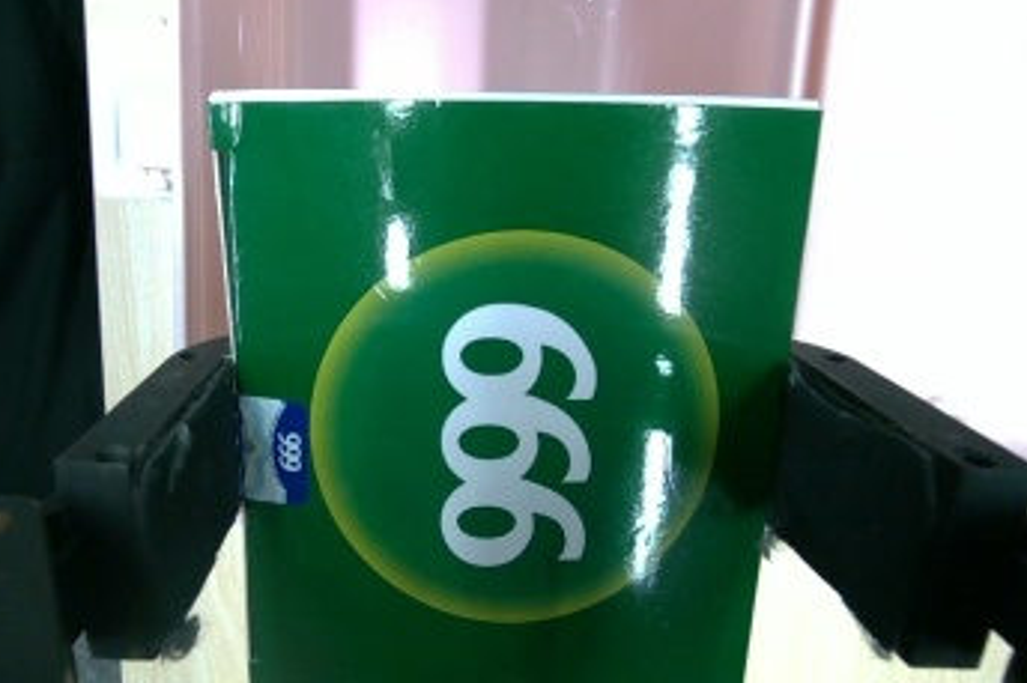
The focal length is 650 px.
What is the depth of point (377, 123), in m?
0.079
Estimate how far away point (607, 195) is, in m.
0.079
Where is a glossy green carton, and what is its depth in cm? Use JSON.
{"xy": [514, 257], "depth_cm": 8.1}
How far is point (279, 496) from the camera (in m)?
0.089
